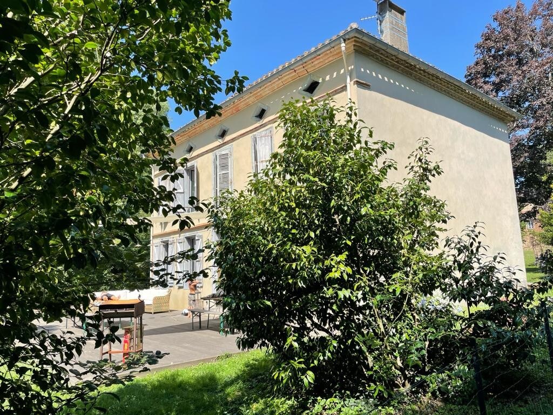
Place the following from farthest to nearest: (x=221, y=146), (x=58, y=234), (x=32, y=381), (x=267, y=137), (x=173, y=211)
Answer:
(x=221, y=146) → (x=267, y=137) → (x=173, y=211) → (x=32, y=381) → (x=58, y=234)

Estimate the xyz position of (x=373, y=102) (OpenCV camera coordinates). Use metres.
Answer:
(2.29, -2.45, 9.23)

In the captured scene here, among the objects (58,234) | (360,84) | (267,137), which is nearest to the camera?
(58,234)

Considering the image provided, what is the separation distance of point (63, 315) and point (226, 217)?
7.59ft

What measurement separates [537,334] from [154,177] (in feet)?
48.8

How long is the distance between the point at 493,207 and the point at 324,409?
437 inches

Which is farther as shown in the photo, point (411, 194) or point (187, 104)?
point (411, 194)

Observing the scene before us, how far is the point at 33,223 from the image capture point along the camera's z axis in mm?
1634

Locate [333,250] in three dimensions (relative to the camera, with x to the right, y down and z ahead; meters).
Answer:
(0.59, 0.45, 4.05)

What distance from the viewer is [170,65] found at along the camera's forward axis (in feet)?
7.64

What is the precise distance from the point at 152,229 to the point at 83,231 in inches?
597

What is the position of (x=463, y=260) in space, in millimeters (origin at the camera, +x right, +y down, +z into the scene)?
(1934, 550, 4070)

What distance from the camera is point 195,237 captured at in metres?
14.1

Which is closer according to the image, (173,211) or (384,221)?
(173,211)

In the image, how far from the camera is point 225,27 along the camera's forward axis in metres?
3.59

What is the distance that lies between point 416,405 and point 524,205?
68.3 ft

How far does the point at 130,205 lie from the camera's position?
2.56 metres

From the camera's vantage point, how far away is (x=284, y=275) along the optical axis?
3.95 metres

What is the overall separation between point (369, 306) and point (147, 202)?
2541mm

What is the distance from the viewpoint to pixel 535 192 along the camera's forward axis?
19625 mm

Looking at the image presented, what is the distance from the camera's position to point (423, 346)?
3693 mm

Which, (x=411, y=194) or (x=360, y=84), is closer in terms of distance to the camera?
(x=411, y=194)

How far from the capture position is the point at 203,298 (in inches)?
342
